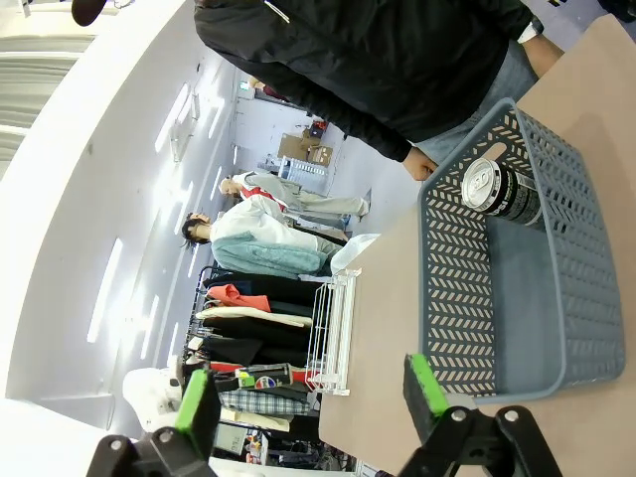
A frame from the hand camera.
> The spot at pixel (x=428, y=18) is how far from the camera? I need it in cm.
roughly 55.5 cm
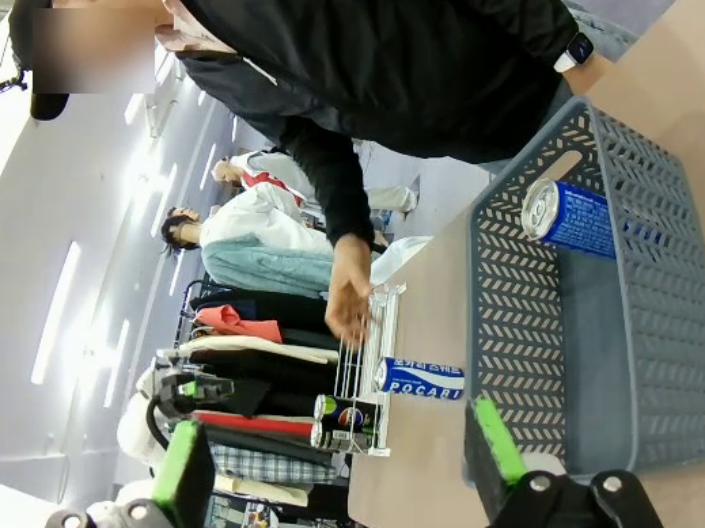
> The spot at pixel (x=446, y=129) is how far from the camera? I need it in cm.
roughly 72.6 cm
